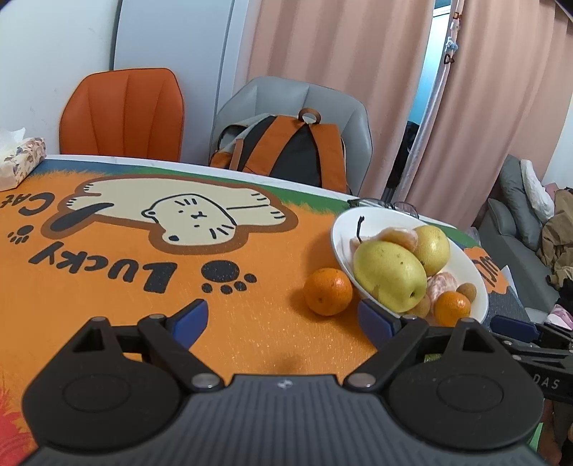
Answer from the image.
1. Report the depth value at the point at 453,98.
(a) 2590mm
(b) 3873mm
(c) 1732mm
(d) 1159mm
(d)
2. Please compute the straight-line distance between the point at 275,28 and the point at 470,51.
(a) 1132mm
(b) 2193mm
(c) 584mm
(a)
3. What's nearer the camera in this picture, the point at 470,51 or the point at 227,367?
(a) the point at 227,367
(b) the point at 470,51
(a)
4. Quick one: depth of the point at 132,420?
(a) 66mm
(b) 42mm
(b)
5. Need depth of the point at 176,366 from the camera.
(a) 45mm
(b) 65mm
(b)
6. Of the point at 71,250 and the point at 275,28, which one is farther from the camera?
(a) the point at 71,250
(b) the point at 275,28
(b)
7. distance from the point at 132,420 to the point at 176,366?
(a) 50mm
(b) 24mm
(b)
